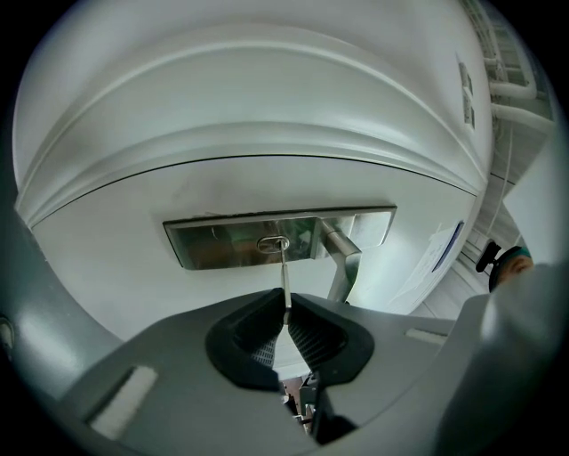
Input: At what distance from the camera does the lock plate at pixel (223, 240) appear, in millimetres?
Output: 150 millimetres
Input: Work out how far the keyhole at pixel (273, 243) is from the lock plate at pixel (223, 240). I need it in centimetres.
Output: 6.0 centimetres
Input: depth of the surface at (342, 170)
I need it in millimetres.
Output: 144 millimetres
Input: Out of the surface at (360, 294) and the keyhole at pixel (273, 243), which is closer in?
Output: the keyhole at pixel (273, 243)
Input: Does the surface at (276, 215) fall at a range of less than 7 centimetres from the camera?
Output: no
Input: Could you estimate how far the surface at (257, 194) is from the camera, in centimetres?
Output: 14.0 centimetres
